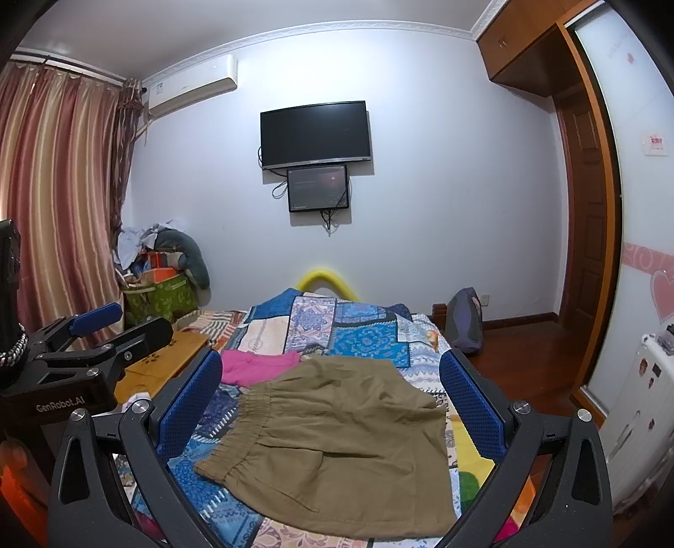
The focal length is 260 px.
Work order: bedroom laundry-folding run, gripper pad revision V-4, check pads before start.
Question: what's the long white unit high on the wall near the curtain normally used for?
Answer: It's an air conditioner, used to cool or heat the room.

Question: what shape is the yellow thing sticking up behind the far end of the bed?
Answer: It's a curved arch.

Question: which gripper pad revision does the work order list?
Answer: The work order lists gripper pad revision V-4.

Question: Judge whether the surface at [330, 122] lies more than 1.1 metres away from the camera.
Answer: yes

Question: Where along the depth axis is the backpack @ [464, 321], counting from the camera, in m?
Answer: 1.6 metres

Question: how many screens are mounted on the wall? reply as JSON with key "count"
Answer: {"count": 2}

